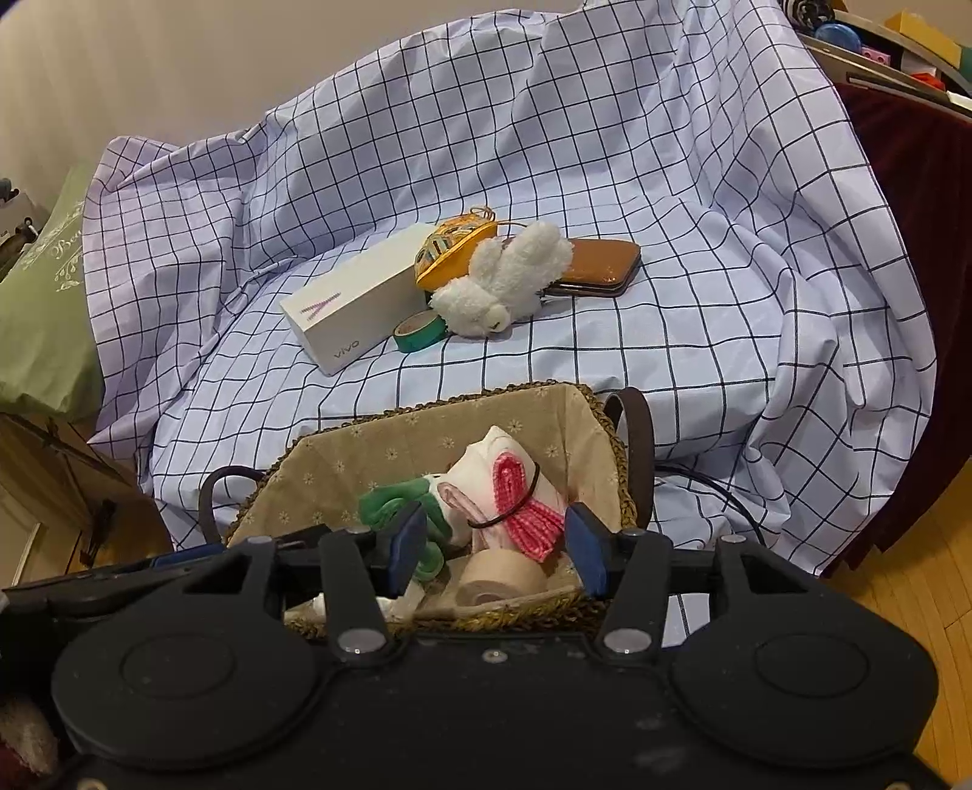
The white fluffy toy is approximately 67 mm in width.
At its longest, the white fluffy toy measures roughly 111 mm.
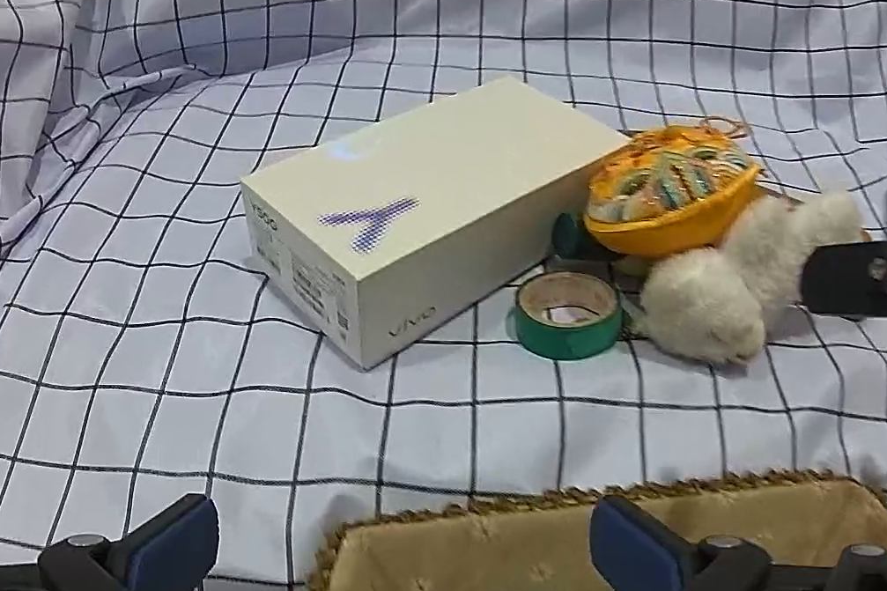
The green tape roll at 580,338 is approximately 46 mm in width.
